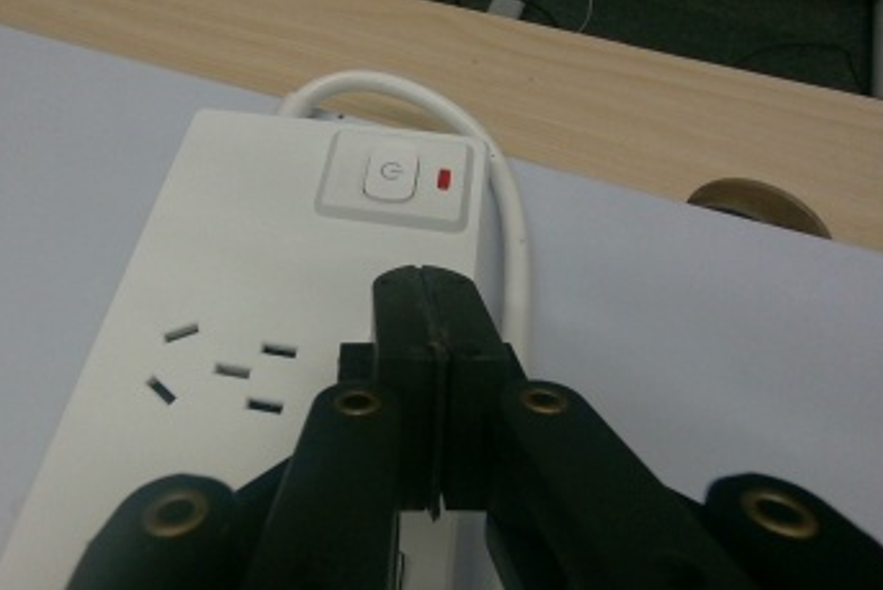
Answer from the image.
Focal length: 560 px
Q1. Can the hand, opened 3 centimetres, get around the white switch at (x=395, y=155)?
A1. Yes

